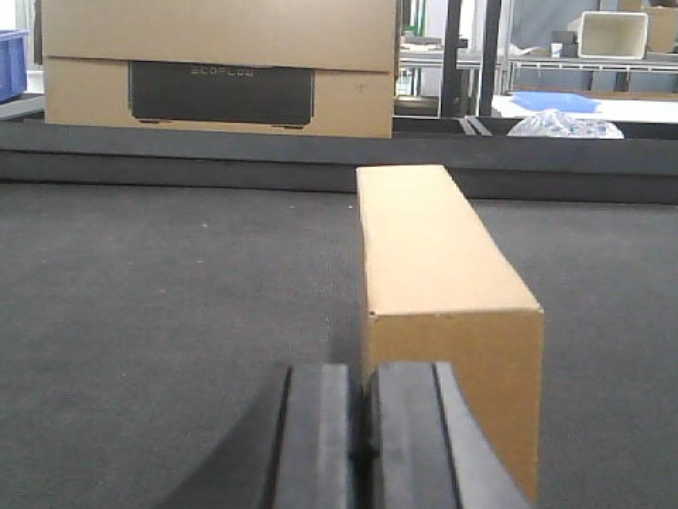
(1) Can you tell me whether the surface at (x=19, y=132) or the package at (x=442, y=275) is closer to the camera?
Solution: It's the package at (x=442, y=275).
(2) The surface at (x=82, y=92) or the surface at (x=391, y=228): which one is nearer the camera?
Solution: The surface at (x=391, y=228).
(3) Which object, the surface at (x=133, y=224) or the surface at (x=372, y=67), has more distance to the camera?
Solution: That's the surface at (x=372, y=67).
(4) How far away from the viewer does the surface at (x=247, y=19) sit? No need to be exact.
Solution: It's roughly 36 inches from the lens.
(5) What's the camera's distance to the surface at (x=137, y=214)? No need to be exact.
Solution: About 33 inches.
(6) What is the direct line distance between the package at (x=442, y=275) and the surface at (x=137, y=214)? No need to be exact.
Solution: My estimate is 25 inches.
